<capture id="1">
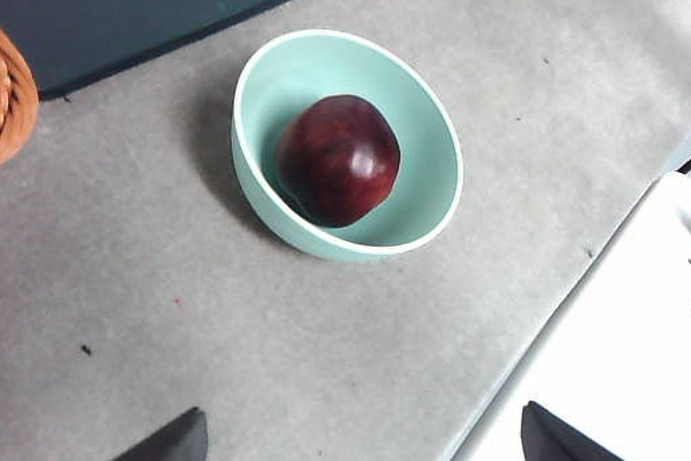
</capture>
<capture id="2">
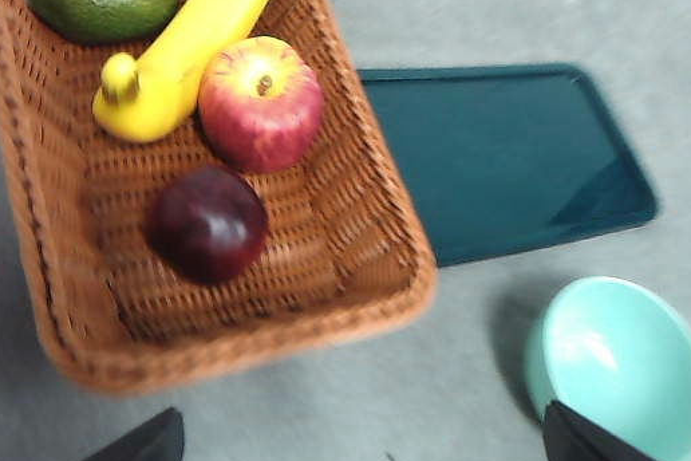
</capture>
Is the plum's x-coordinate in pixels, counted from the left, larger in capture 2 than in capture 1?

no

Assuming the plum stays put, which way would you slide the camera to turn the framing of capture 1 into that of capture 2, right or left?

right

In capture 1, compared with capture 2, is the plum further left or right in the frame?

right

